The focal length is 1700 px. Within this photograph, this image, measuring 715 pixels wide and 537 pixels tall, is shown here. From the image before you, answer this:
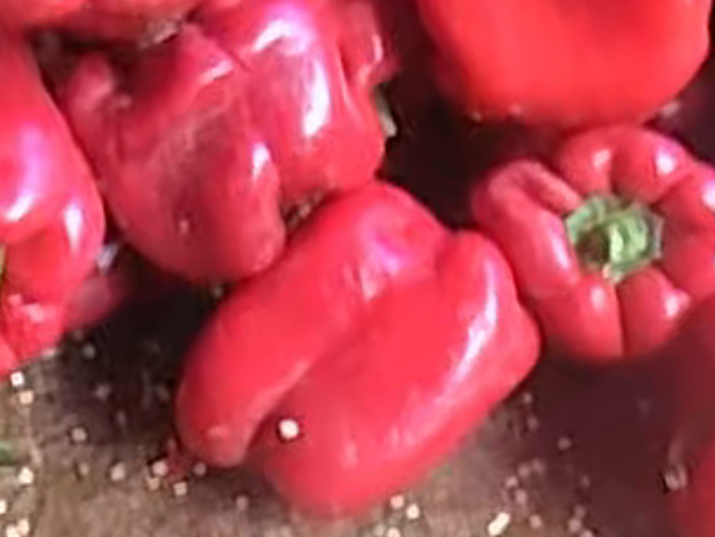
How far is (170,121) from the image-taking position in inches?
17.55

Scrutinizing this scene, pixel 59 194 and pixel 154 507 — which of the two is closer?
pixel 59 194

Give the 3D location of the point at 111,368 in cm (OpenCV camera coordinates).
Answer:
(-7.6, 3.1, 53.3)

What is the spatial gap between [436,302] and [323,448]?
0.168ft

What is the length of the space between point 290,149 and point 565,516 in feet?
0.46

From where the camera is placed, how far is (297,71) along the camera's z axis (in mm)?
444

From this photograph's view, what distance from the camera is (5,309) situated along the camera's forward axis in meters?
0.45

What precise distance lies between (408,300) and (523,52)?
7.5 centimetres

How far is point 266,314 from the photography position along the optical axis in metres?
0.48

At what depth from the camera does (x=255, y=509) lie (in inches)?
20.14

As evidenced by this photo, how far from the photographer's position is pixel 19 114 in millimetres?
429

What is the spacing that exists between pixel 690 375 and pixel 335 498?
104 millimetres

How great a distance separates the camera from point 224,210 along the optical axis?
1.494 ft

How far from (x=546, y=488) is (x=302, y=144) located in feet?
0.43

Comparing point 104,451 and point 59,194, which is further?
point 104,451

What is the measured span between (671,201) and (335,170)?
0.09m

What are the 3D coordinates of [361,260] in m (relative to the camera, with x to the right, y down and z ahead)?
(0.001, -0.002, 0.472)

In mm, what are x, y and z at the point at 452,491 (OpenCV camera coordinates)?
(29, 67, 509)

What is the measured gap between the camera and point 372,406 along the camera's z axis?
0.47m

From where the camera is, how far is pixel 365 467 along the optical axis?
0.47 meters

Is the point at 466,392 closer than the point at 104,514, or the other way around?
the point at 466,392
